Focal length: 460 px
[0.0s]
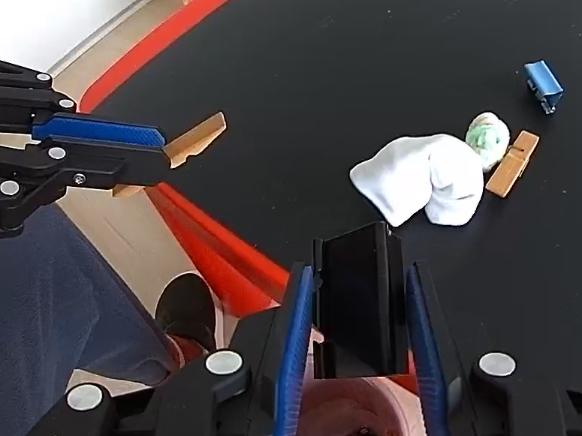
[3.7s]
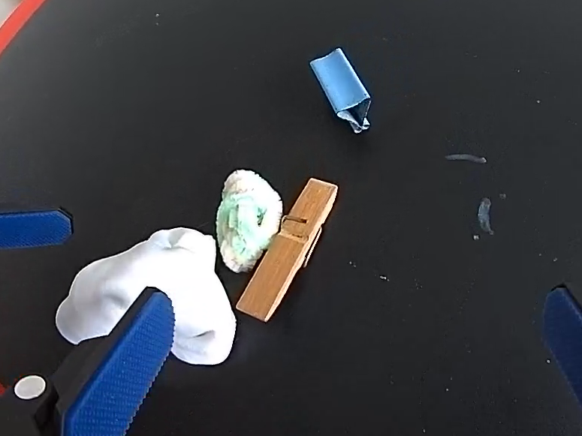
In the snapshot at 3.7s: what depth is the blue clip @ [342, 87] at ~183 mm.
